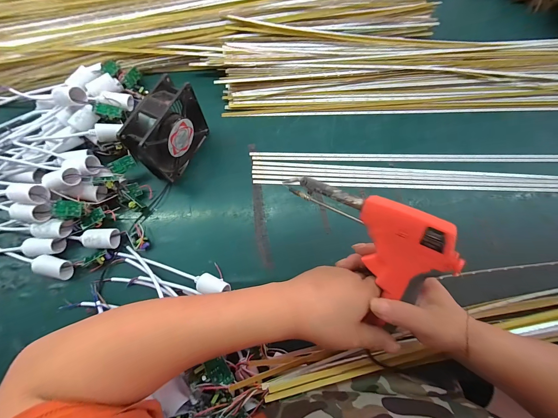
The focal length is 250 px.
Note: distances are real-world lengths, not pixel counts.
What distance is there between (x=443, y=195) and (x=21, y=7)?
2.908 feet

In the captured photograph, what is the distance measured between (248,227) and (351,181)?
0.196 m

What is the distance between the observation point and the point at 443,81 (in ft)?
1.601

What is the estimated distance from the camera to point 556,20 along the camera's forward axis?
562 mm

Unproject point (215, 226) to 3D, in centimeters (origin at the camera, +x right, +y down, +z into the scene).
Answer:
(-10.2, 2.8, 41.1)

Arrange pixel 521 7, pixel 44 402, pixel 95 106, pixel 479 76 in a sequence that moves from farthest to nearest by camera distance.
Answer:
pixel 521 7
pixel 479 76
pixel 95 106
pixel 44 402

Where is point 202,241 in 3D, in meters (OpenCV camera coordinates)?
(-0.122, 0.052, 0.404)

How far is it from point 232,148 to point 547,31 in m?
0.754

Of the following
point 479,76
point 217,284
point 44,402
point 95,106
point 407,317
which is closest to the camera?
point 44,402

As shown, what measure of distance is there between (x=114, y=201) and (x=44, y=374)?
284 millimetres

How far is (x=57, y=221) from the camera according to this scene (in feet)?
1.240

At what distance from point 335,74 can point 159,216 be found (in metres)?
0.411

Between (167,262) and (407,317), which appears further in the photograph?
(167,262)

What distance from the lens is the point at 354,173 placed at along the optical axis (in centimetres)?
45.0

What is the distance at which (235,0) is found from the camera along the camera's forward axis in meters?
0.497

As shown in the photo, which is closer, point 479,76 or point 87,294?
point 87,294

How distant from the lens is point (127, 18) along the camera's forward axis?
489 mm

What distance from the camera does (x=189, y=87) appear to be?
14.27 inches

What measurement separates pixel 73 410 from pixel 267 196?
1.062 ft

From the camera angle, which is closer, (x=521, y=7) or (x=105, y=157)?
(x=105, y=157)

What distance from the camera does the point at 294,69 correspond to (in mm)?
482

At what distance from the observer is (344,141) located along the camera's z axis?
47.3 centimetres

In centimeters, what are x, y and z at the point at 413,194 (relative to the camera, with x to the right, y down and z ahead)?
(22.7, -2.4, 43.0)
